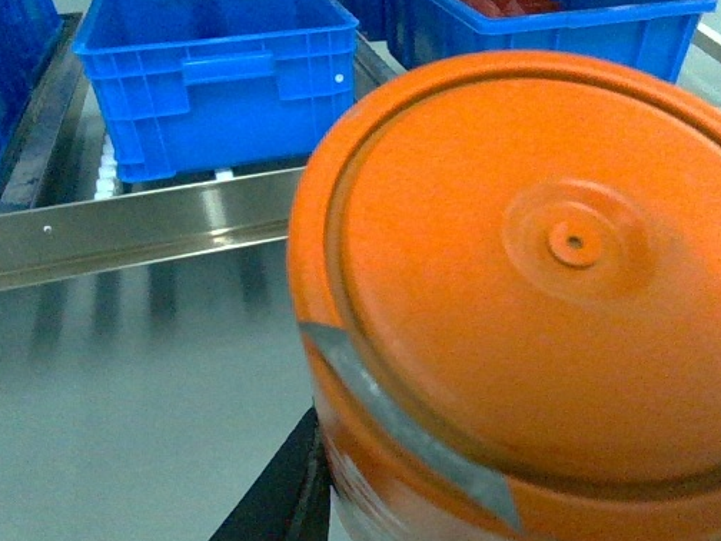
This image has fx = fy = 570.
In camera coordinates, the spot at (494, 45) has a depth of 694 millimetres.
The spot at (145, 302) lies at roughly 1050 millimetres from the camera.
The Euclidean distance from the spot at (122, 251) to the spot at (590, 361) measures 720 millimetres.
In the comparison between the spot at (439, 22) and the spot at (590, 361), the closer to the camera is the spot at (590, 361).
The nearer to the camera, of the spot at (122, 251) and the spot at (581, 254), is the spot at (581, 254).
The distance from the camera to the spot at (645, 412) is 64 millimetres.
The 3D distance between the spot at (581, 254) and the spot at (645, 412) comes to 20 millimetres.
